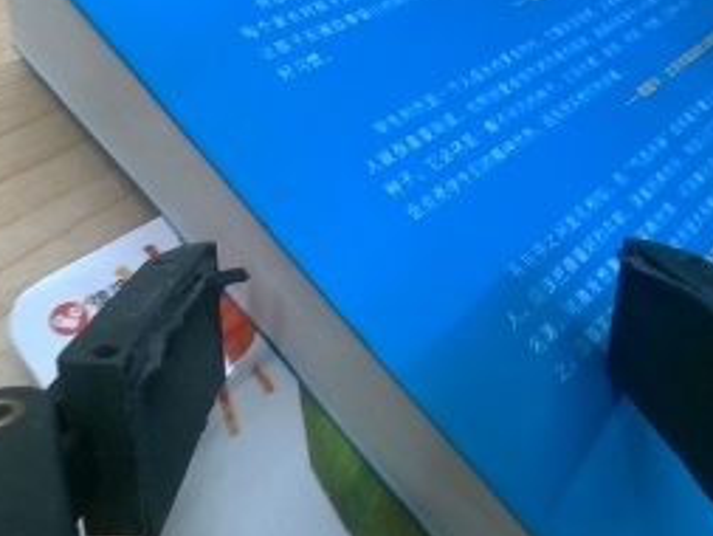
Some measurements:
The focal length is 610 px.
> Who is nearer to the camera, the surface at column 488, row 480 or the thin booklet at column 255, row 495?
the surface at column 488, row 480
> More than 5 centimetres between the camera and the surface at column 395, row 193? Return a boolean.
true
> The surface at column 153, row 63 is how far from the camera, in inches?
4.2 inches
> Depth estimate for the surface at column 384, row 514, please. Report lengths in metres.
0.117 metres
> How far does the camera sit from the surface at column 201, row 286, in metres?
0.087 metres
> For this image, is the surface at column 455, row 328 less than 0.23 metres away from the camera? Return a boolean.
true
